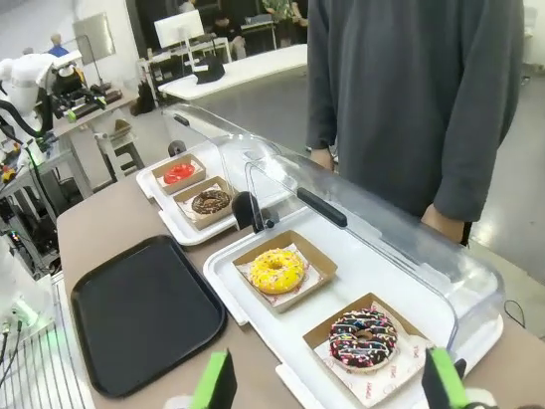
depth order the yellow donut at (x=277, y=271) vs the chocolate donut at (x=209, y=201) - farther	the chocolate donut
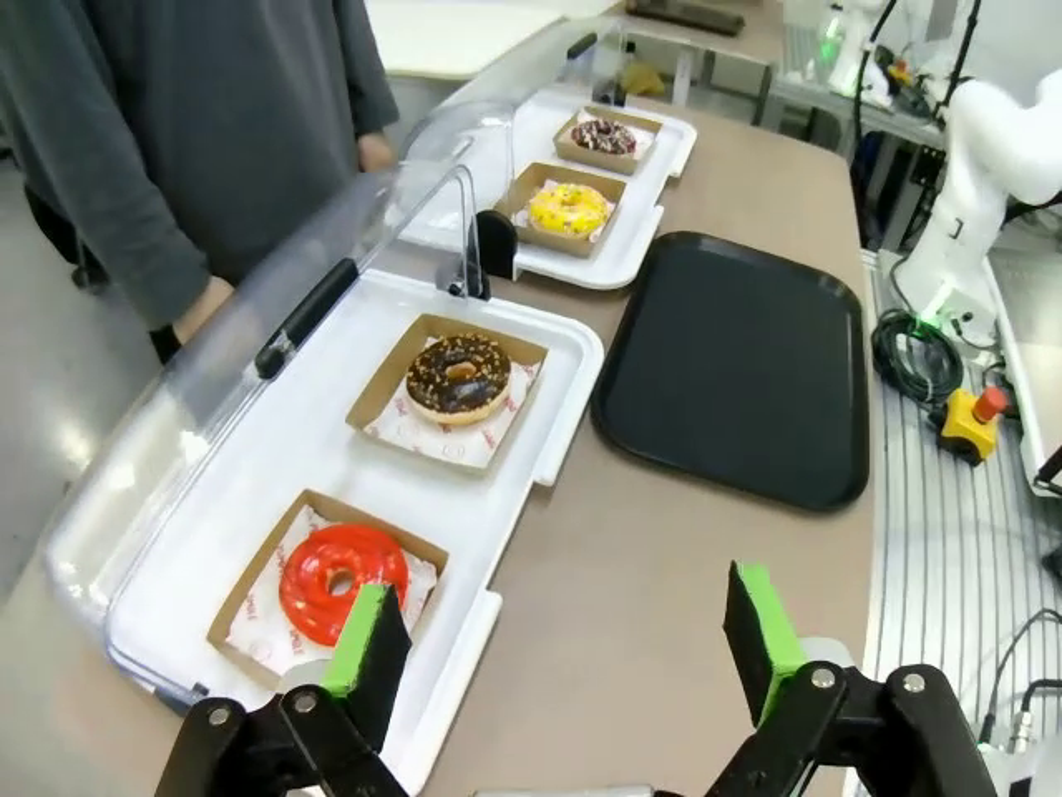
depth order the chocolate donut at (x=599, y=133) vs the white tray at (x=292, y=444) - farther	the chocolate donut
